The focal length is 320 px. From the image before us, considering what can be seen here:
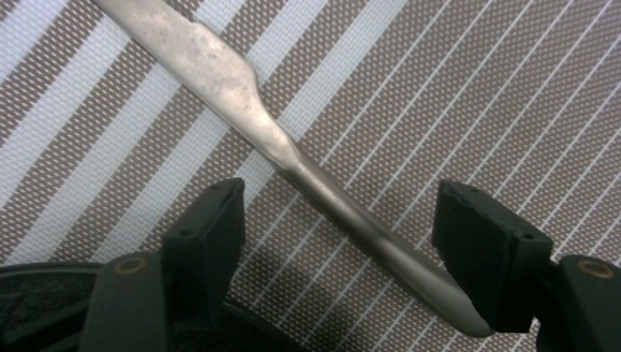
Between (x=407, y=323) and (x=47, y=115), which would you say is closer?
(x=47, y=115)

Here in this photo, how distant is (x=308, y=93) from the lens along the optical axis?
11.7cm

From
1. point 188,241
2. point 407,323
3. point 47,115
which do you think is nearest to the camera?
point 188,241

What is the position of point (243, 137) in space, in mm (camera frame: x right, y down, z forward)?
(-24, -15, 116)

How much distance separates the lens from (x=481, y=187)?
0.13 meters

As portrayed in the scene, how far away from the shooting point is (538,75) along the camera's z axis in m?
0.13

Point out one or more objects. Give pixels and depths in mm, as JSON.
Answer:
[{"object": "dull silver knife", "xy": [279, 138], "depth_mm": 116}, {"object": "striped placemat", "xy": [453, 88], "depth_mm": 123}]

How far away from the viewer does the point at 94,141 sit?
11.1 cm

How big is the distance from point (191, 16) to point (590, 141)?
165mm

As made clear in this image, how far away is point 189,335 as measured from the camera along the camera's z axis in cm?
8.4

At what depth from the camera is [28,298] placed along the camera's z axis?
0.09m

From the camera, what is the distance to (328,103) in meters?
0.12

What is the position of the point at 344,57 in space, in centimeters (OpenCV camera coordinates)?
(1.3, -4.4, 11.8)

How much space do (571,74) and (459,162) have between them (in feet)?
0.19

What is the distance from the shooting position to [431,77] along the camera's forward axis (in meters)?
0.12

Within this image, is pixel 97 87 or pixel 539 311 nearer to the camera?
pixel 539 311

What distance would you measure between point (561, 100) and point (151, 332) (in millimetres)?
159

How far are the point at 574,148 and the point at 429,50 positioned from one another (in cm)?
7.4
